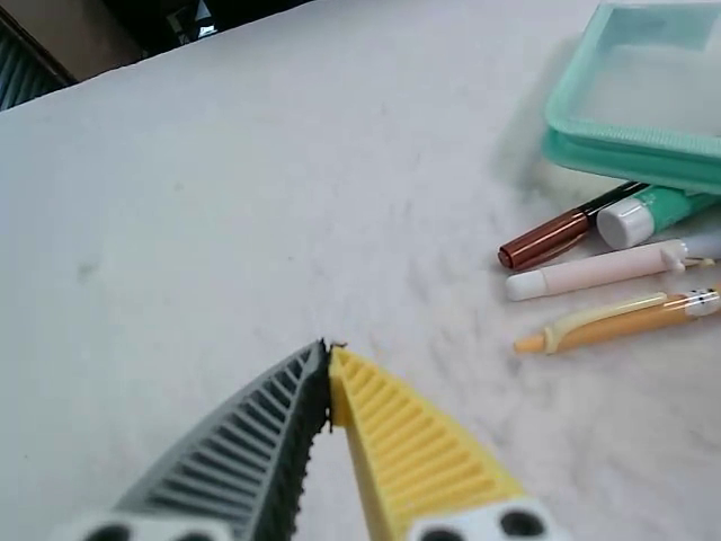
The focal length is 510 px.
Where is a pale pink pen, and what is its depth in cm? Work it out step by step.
Position in the image: (597, 272)
Endpoints: (611, 251), (618, 281)
Span in pixels = sqrt((618 - 611)^2 + (281 - 251)^2) = 31 px
Actual span ≈ 1.2 cm
Distance = focal length * actual span / span in pixels = 510 * 1.2 / 31 = 19.7 cm
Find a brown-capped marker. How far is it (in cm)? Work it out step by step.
Position in the image: (558, 233)
Endpoints: (568, 211), (581, 236)
Span in pixels = sqrt((581 - 568)^2 + (236 - 211)^2) = 28 px
Actual span ≈ 1.2 cm
Distance = focal length * actual span / span in pixels = 510 * 1.2 / 28 = 21.9 cm
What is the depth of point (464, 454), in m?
0.10
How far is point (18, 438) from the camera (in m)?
0.24
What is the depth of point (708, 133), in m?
0.25
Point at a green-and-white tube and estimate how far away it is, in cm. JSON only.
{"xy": [653, 215], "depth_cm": 20.6}
